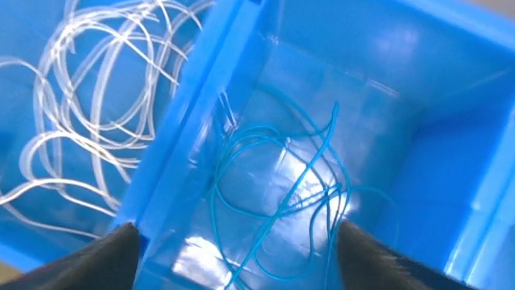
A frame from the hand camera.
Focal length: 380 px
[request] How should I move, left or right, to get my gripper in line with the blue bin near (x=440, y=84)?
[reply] Right
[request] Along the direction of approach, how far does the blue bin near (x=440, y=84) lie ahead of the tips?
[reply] Approximately 12.1 cm
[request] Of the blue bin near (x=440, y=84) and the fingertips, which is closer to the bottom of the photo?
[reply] The fingertips
